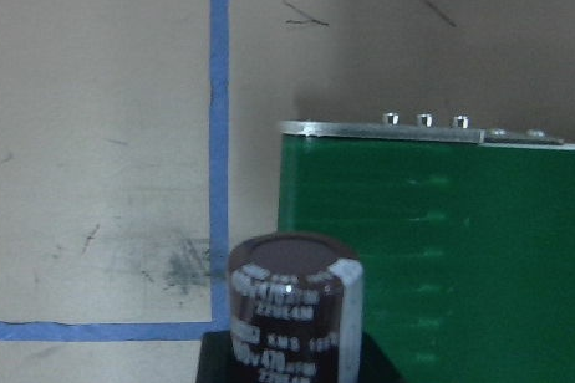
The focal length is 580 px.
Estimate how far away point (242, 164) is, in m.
0.307
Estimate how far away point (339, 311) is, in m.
0.129
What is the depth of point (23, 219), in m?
0.312
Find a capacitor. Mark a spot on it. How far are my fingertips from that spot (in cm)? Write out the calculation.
Where the fingertips would meet: pixel (288, 366), depth ~ 16.0 cm
Capacitor: pixel (296, 287), depth ~ 12.7 cm
Forward = object depth - fingertip depth = 12.7 - 16.0 = -3.3 cm
Right of the fingertips ~ -0.1 cm
Down from the fingertips ~ -3.0 cm
Total distance = sqrt(forward**2 + right**2 + down**2) = sqrt((-3.3)**2 + (-0.1)**2 + (-3.0)**2) = 4.5 cm
